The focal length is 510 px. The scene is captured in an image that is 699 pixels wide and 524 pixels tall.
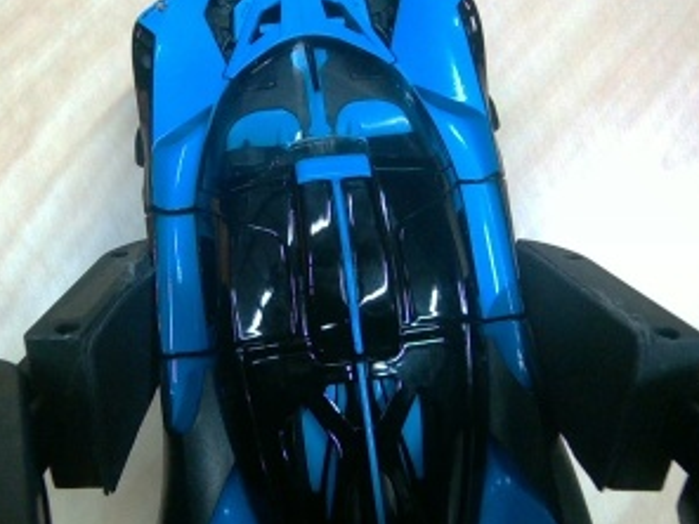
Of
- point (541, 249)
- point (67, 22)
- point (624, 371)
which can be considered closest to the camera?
point (624, 371)

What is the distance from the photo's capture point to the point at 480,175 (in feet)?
0.28

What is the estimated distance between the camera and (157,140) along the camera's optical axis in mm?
83

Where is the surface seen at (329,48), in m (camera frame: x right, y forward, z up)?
(-0.004, 0.085, 0.036)

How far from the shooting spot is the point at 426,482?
7.6 centimetres

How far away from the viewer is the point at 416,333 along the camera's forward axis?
0.08 metres

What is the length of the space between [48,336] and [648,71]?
6.32 inches

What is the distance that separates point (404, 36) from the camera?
89 millimetres

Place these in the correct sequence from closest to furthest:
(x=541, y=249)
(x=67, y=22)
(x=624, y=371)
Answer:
1. (x=624, y=371)
2. (x=541, y=249)
3. (x=67, y=22)

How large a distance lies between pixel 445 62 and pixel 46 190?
0.364 feet

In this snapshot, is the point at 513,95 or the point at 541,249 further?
the point at 513,95

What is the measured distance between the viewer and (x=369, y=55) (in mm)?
86

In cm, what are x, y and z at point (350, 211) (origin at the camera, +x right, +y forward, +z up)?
(0.0, 7.9, 0.8)

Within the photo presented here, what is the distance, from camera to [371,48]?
8.7 cm

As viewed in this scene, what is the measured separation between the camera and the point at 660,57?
150mm

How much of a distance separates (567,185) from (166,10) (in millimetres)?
109

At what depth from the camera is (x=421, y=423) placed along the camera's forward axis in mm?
77

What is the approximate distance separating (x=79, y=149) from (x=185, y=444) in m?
0.10

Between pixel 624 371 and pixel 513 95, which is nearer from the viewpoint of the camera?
pixel 624 371

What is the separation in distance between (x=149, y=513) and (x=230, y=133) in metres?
0.10

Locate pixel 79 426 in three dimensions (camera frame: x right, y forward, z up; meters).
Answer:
(-0.035, 0.063, -0.021)

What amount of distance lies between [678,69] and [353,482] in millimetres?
144

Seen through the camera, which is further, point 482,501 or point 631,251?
point 631,251
